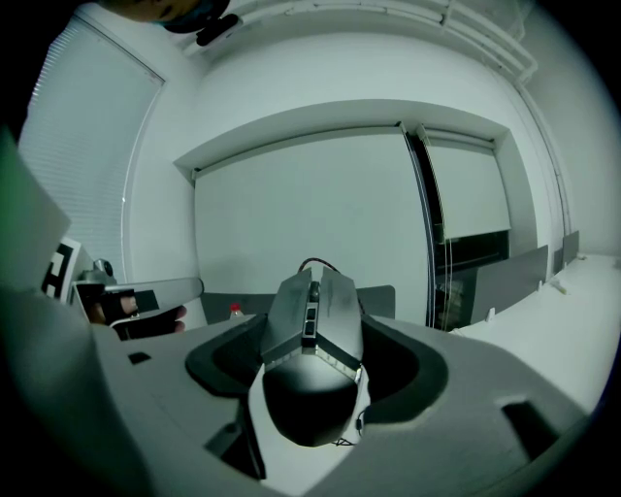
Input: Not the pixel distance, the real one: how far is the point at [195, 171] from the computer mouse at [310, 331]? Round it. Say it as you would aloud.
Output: forty-five inches
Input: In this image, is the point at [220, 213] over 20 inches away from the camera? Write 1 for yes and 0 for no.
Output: 1
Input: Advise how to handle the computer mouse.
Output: Grip its sides gently, avoiding the buttons
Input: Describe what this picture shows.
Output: A fisheye view from a gripper shows a grey and black computer mouse between its fingers, in a white room with window blinds and grey desk dividers.
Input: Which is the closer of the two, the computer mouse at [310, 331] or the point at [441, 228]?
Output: the computer mouse at [310, 331]
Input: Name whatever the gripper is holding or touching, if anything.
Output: A grey and black computer mouse
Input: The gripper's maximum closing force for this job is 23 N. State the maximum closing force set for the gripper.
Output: 23 N
